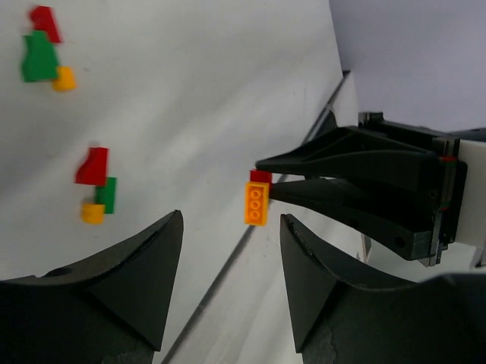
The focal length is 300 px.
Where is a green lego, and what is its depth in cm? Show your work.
Pixel: (41, 62)
Edges: (40, 30), (40, 80)
Span in pixels = 80 − 30 = 50 px
True span ≈ 3.4 cm
Depth = focal length × true span ÷ span in pixels = 300 × 3.4 ÷ 50 = 20.4 cm
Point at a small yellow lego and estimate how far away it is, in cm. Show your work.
Pixel: (257, 189)
Edges: (255, 225), (258, 182)
Span in pixels = √((258 − 255)² + (225 − 182)²) = 43 px
True span ≈ 3.3 cm
Depth = focal length × true span ÷ span in pixels = 300 × 3.3 ÷ 43 = 23.0 cm
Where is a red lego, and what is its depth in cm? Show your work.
Pixel: (92, 172)
Edges: (90, 184), (94, 147)
Span in pixels = √((94 − 90)² + (184 − 147)²) = 37 px
True span ≈ 3.1 cm
Depth = focal length × true span ÷ span in pixels = 300 × 3.1 ÷ 37 = 25.1 cm
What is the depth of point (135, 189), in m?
0.288
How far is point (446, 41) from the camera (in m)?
0.639
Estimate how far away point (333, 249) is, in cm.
9.8
